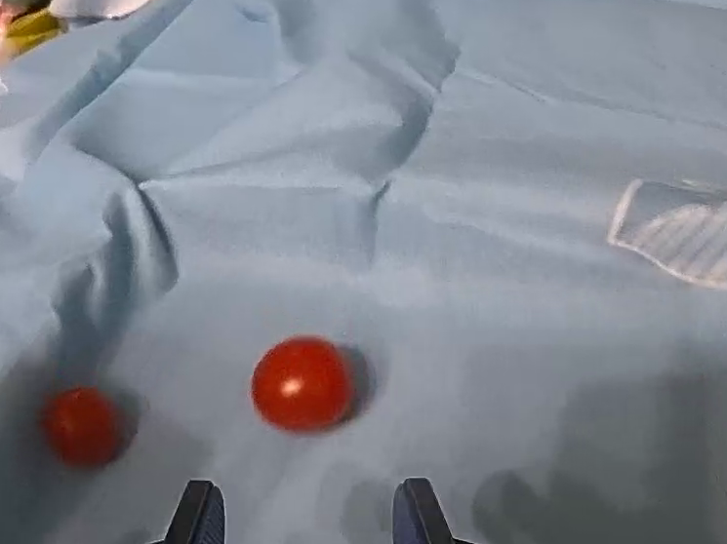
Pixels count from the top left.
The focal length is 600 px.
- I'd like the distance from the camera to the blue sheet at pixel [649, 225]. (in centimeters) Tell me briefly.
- The distance between the lens and the blue sheet at pixel [649, 225] is 17.9 centimeters.
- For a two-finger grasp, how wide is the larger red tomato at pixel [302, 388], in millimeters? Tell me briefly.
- The larger red tomato at pixel [302, 388] has a width of 31 millimeters.
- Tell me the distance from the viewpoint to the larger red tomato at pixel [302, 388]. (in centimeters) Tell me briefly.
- From the lens, the larger red tomato at pixel [302, 388] is about 18.2 centimeters away.
